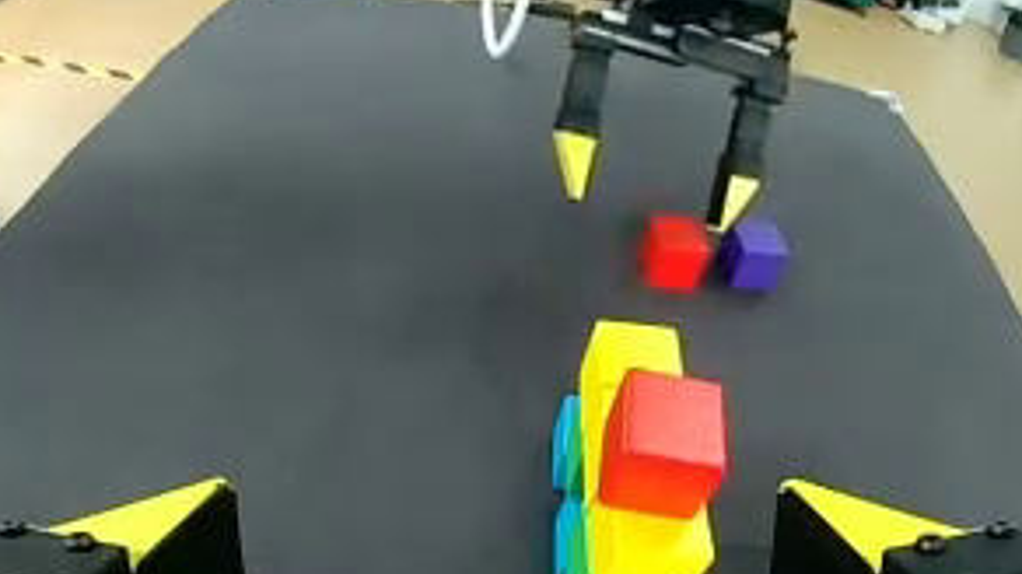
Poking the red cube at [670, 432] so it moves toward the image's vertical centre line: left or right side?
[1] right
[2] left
[1]
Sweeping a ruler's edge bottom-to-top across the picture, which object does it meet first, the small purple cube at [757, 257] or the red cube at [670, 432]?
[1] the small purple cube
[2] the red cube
[2]
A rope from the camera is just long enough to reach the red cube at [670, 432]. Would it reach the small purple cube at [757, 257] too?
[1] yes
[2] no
[2]
